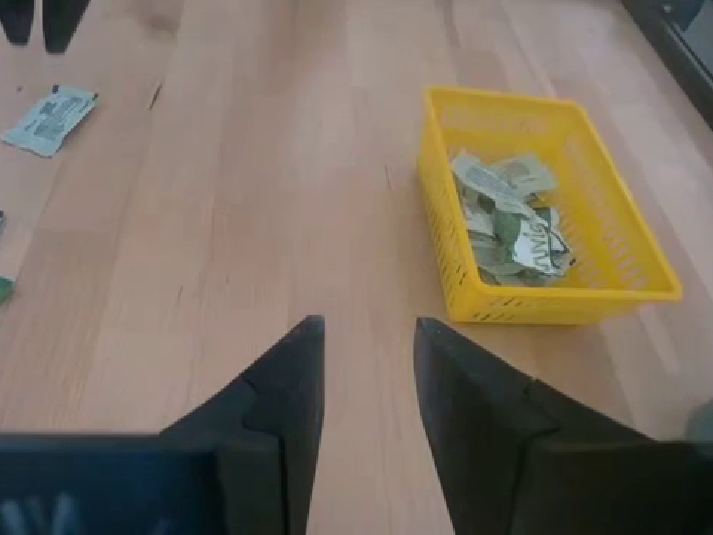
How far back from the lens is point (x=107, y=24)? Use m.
0.366 m
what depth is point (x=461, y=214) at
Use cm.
25.2 cm
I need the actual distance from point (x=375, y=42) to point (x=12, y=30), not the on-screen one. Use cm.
28.2 cm
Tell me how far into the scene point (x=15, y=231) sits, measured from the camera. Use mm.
249 mm
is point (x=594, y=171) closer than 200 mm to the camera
nope
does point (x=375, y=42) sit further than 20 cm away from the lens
yep
